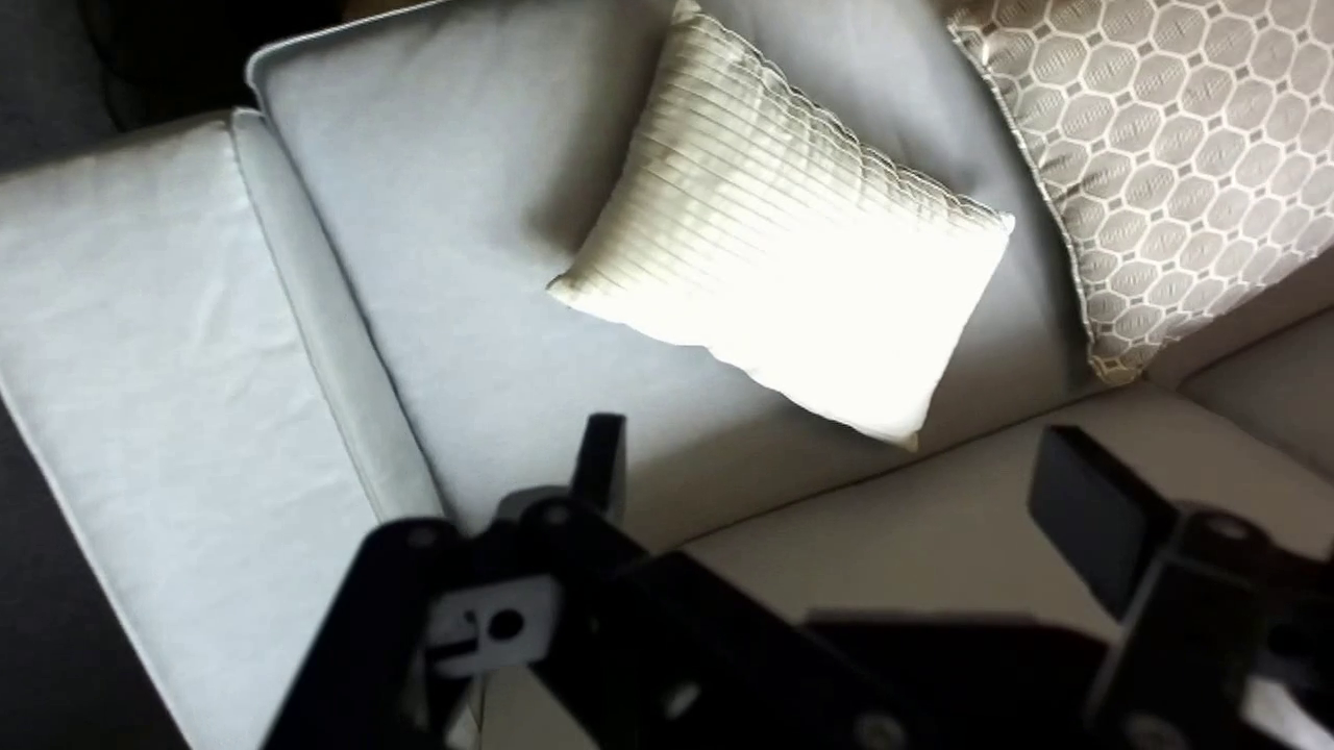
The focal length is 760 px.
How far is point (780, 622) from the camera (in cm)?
8.7
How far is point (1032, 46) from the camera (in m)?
0.721
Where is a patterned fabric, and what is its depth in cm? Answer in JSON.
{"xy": [1164, 95], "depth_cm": 72.2}
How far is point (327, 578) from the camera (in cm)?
69.7
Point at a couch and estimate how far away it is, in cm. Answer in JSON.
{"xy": [303, 371], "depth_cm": 67.0}
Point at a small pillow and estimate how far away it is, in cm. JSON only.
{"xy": [780, 251], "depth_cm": 68.0}
